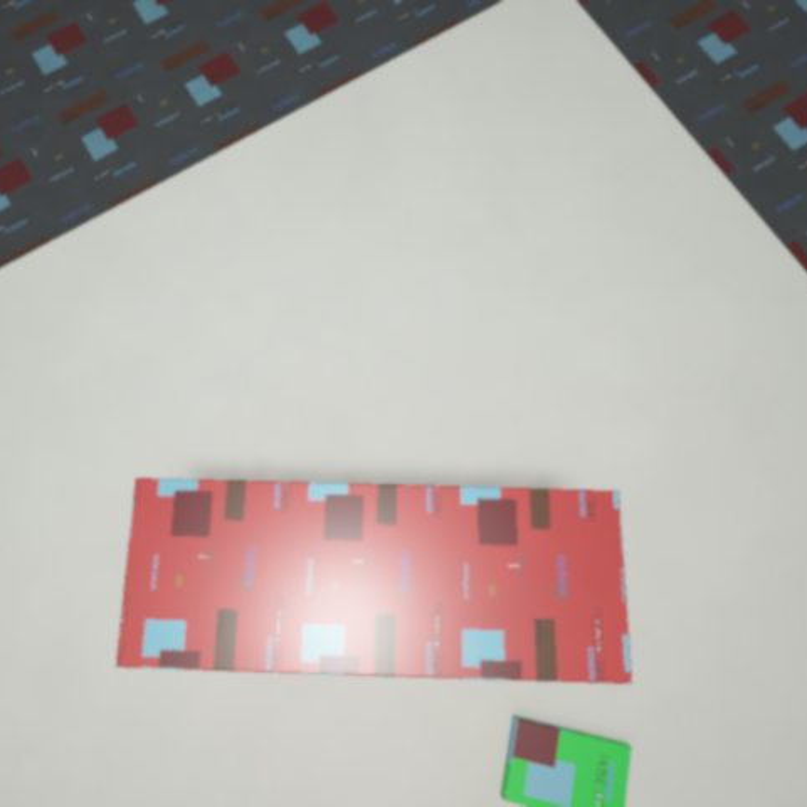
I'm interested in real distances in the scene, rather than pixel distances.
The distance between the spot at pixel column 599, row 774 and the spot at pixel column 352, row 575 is 208 millimetres.
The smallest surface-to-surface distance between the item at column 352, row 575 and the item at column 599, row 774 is 37 millimetres.
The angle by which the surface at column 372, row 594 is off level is 0 deg.
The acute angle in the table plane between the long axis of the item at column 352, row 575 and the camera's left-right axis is 0 deg.
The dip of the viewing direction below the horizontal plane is 76 deg.
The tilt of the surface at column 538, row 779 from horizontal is 0 deg.
